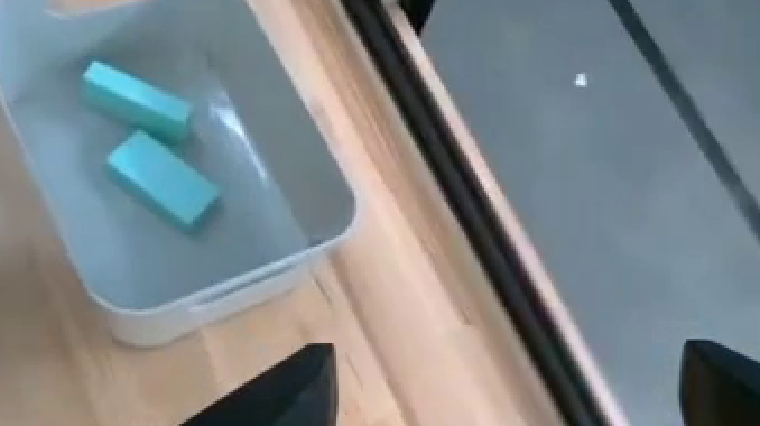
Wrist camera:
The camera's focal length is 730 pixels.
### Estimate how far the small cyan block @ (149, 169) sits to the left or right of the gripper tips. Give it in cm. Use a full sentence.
The horizontal offset in the image from the tool tip to the small cyan block @ (149, 169) is 19 cm to the left.

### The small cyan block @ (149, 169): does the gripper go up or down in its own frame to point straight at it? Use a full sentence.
In the tool frame, pointing straight at the small cyan block @ (149, 169) requires the gripper to move down.

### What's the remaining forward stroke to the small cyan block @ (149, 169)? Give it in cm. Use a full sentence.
Counting only the direction the gripper points, the small cyan block @ (149, 169) is ahead of the jaw tips by 31 cm.

